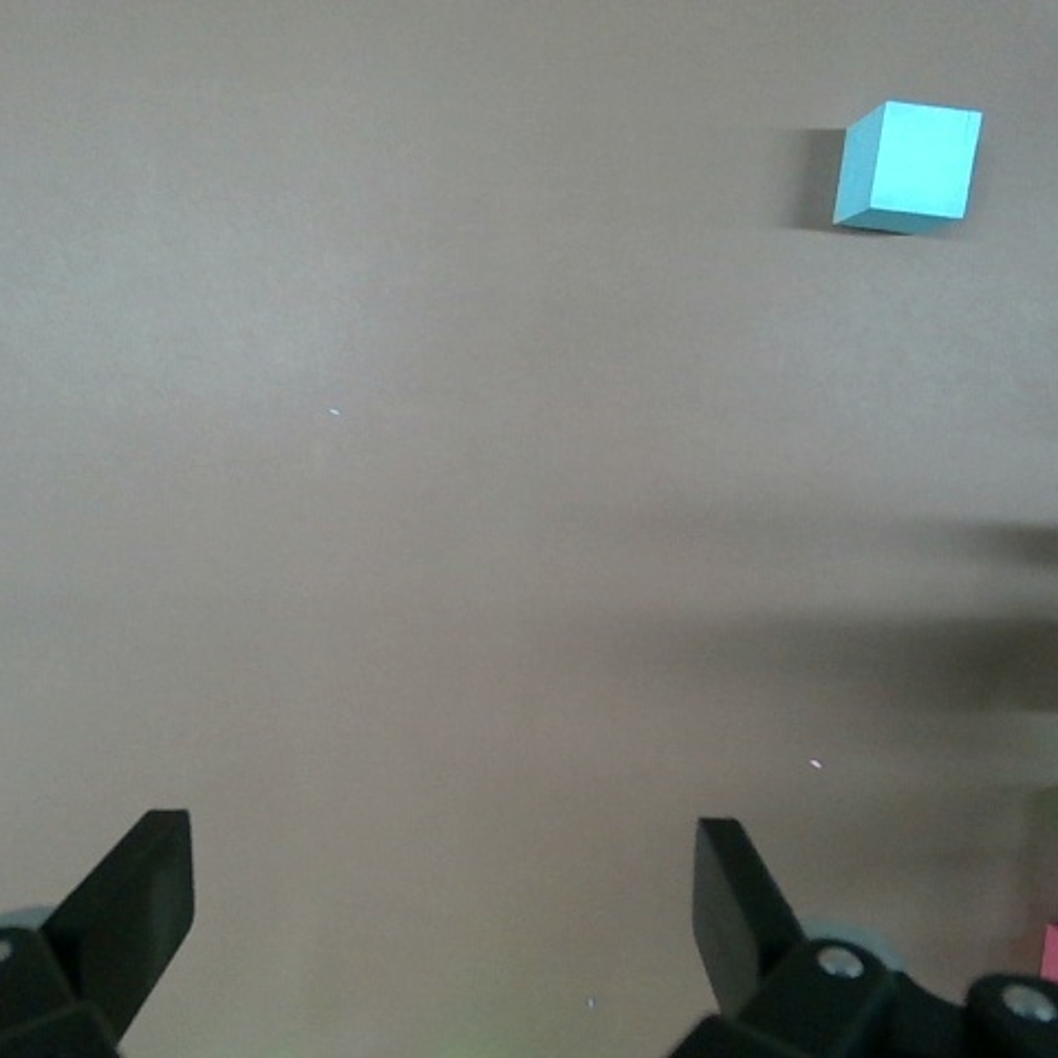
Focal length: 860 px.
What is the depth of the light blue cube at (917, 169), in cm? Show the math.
Physical span: about 8.0 cm
Edge pixels: (842, 159), (970, 177)
Apparent span = sqrt((970 - 842)^2 + (177 - 159)^2) = 129 px
Depth = focal length * physical span / apparent span = 860 * 8.0 / 129 = 53.3 cm
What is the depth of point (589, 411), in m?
0.59
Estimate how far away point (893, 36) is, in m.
0.56
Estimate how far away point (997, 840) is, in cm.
65.5
